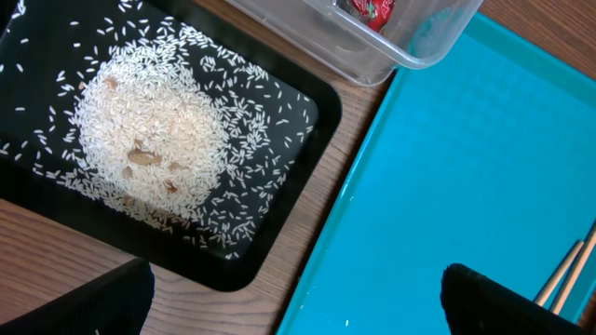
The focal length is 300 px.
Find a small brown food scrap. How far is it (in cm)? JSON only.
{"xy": [142, 157], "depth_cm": 25.2}
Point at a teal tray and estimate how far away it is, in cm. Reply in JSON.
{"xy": [468, 192], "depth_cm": 30.1}
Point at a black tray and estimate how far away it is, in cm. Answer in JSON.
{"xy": [47, 56], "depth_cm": 23.5}
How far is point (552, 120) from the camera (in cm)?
30.3
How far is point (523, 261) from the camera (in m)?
0.320
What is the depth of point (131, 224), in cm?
25.7
